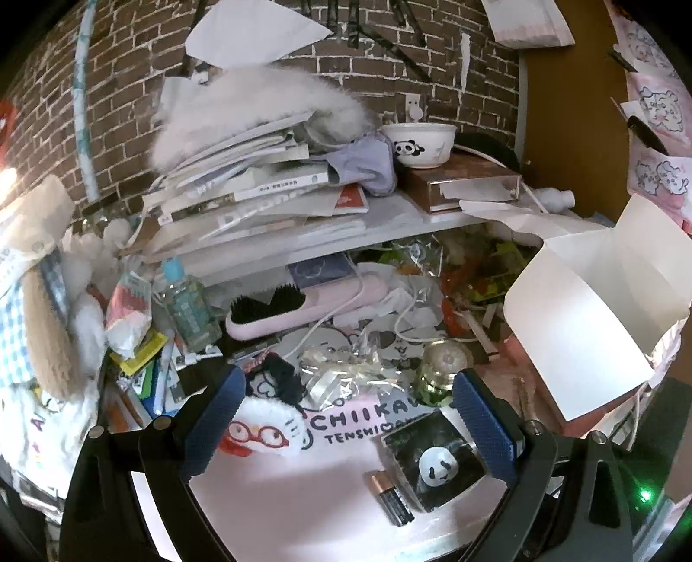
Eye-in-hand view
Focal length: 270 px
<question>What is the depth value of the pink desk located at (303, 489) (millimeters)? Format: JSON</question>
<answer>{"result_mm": 164}</answer>
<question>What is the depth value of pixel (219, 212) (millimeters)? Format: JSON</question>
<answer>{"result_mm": 296}</answer>
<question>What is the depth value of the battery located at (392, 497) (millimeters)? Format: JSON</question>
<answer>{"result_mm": 147}</answer>
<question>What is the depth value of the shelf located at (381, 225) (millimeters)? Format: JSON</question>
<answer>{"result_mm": 305}</answer>
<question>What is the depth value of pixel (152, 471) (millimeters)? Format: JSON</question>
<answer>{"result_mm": 45}</answer>
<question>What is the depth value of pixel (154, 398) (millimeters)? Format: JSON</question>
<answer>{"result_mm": 209}</answer>
